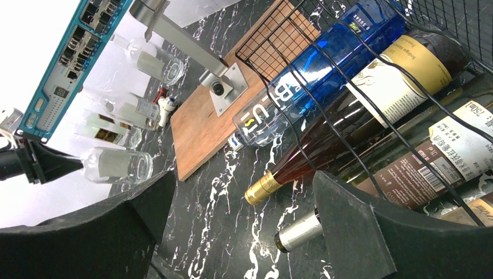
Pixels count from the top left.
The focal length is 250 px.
The gripper's remaining advance to be level with the wine rack at (x=463, y=18) is 23cm.
Compared with the jaws, the wine rack at (x=463, y=18) is off to the right.
Only counting the approach direction, the wine bottle at (x=433, y=59) is forward of the fingertip plane by 14cm.
The depth at the gold cap is 38cm.
The lateral shift required before the jaws line up with the wine bottle at (x=433, y=59) is 19cm to the right.
